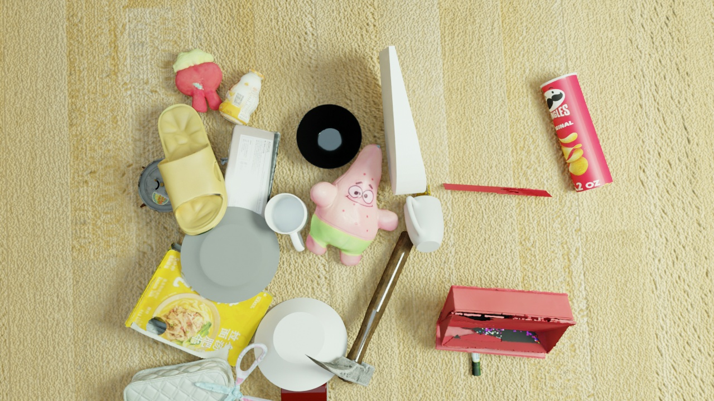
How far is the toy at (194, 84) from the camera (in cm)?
99.9
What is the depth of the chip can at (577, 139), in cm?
98.7
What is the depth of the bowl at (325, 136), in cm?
99.1
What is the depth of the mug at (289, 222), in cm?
96.2
